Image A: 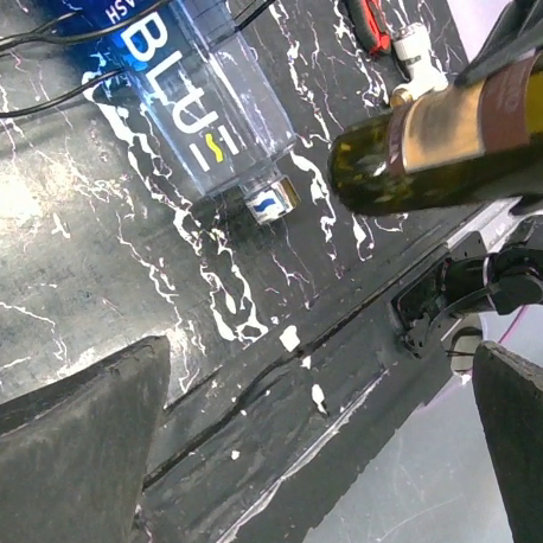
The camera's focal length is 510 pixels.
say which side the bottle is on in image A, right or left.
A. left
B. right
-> B
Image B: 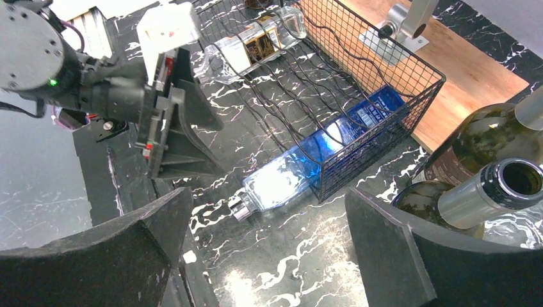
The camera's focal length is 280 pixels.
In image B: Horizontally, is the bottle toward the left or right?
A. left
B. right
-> B
